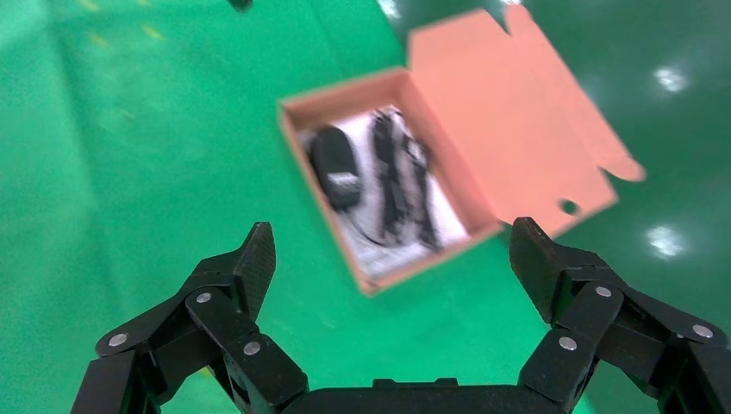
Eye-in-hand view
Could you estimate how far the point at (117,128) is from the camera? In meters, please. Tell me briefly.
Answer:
Relative to the camera, the point at (117,128) sits at a depth of 0.435 m.
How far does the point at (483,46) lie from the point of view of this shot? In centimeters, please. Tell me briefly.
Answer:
Along the camera's viewing axis, the point at (483,46) is 52.6 cm out.
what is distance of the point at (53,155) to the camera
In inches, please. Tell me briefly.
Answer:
Measured from the camera, the point at (53,155) is 16.0 in away.
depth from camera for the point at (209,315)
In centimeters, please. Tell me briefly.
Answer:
The depth of the point at (209,315) is 9.3 cm.
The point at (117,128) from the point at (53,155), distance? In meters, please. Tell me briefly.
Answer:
The point at (117,128) and the point at (53,155) are 0.069 m apart.
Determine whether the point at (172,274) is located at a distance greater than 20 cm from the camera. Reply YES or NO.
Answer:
YES
